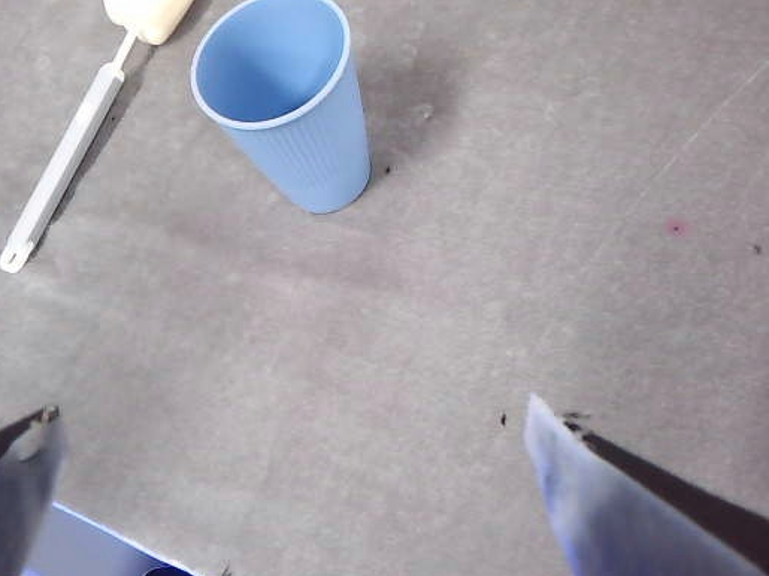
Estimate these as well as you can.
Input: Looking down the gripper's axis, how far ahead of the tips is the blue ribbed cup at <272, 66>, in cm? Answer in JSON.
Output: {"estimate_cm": 28}
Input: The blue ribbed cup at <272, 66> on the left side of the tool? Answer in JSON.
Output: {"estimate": true}
